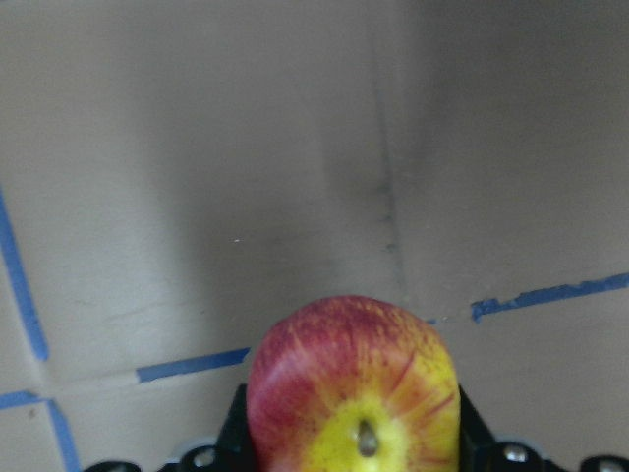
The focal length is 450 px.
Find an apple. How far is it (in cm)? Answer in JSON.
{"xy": [352, 387], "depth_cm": 12.5}
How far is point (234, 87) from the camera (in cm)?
26.8
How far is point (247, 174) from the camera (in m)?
0.278
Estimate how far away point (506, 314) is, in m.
0.307
